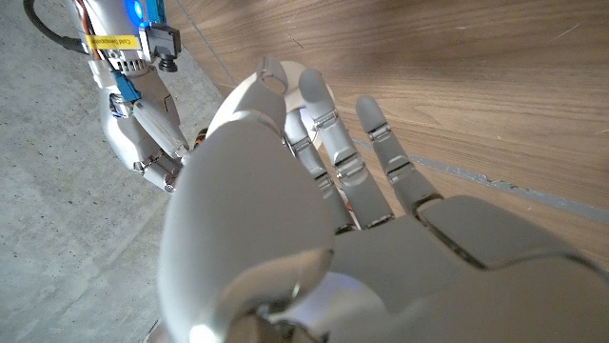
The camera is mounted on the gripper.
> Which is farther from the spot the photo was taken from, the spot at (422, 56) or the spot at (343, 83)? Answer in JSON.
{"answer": "spot at (343, 83)"}
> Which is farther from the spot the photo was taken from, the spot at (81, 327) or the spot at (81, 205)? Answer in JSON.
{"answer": "spot at (81, 327)"}
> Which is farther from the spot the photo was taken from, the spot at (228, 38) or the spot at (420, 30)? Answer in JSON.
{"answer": "spot at (228, 38)"}
